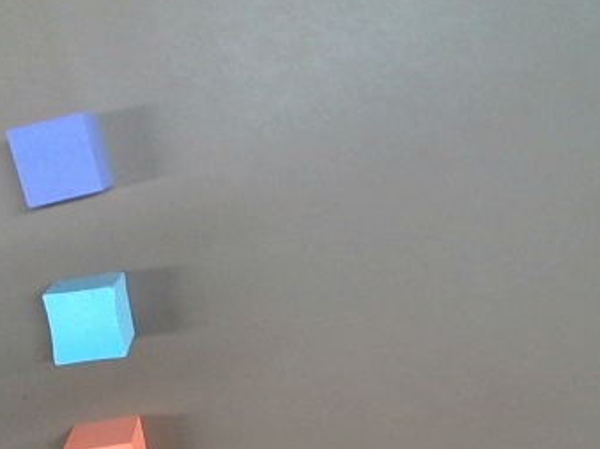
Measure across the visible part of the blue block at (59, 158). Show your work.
True size ≈ 5.8 cm
Opposite edges: (51, 121), (69, 198)
Apparent size = sqrt((69 - 51)^2 + (198 - 121)^2) = 79 px
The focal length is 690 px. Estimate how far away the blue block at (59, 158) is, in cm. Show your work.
Distance from the camera = focal length * true size / apparent size = 690 * 5.8 / 79 = 50.7 cm
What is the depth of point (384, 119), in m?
0.562
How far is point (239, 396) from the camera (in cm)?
62.5
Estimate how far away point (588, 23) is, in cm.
54.2
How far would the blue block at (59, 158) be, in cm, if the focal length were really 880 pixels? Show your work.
Distance from the camera = focal length * true size / apparent size = 880 * 5.8 / 79 = 64.6 cm
